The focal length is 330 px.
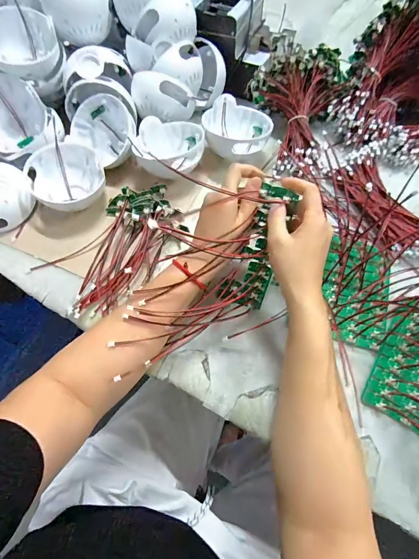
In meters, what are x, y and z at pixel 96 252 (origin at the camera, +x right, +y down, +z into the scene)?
(-0.169, -0.040, 0.488)

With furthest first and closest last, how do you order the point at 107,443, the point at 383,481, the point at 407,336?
the point at 107,443
the point at 407,336
the point at 383,481

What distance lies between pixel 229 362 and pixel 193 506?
0.274 metres

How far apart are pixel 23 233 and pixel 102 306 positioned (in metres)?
0.185

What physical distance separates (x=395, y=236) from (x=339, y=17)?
67.1cm

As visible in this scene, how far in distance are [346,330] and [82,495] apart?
1.486 feet

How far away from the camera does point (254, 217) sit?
0.404 meters

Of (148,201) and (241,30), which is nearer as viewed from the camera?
(148,201)

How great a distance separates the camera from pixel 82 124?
55.3 centimetres

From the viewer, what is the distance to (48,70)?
507 mm

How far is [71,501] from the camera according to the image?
48.8 centimetres

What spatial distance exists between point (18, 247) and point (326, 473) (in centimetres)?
49.6

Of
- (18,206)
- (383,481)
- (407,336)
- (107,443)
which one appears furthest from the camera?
(107,443)

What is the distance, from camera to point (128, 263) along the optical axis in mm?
469

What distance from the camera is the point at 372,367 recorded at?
16.35 inches

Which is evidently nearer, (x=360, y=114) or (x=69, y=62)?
(x=69, y=62)

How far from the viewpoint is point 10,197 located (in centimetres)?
47.4

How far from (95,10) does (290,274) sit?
0.510 m

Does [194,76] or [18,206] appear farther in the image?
[194,76]

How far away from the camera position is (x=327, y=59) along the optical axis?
0.545m

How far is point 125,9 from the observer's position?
515 mm

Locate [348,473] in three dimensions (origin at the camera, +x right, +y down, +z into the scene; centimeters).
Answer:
(13.0, 18.1, 30.5)

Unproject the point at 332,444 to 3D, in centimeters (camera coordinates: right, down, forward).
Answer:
(11.8, 15.7, 31.1)
